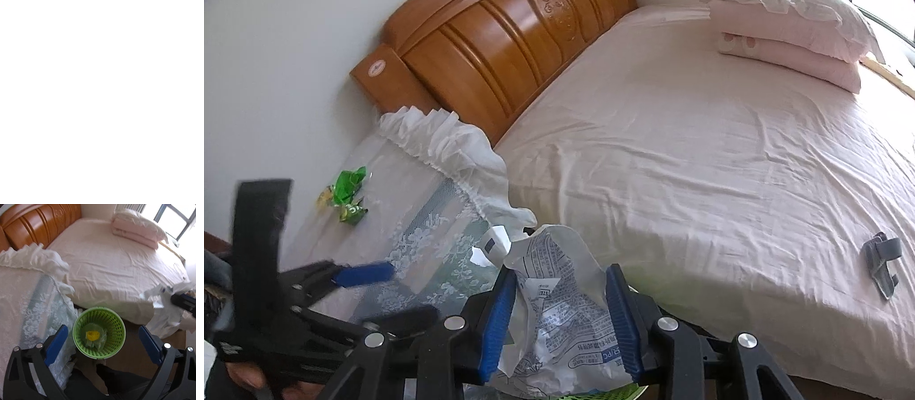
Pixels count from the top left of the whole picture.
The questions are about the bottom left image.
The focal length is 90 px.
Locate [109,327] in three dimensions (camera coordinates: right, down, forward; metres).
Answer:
(0.078, 0.179, 0.630)

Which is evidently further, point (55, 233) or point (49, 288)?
point (55, 233)

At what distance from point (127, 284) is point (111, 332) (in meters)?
0.346

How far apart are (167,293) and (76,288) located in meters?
0.505

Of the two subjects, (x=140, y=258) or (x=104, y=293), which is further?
(x=140, y=258)

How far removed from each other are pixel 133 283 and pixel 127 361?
832mm

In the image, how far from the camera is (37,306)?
18.7 centimetres

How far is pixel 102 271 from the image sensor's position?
2.032ft

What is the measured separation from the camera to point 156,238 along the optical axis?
0.756 meters

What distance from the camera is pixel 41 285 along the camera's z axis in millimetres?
202

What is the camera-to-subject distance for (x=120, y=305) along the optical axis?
561 mm

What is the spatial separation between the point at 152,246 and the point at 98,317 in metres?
1.119

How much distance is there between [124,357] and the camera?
0.862 meters

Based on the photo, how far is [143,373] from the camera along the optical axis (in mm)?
798

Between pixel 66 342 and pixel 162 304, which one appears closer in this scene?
pixel 162 304

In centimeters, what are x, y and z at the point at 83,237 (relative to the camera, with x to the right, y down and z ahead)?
(-15.3, -64.7, 77.1)

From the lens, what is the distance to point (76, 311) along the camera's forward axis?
0.538 metres
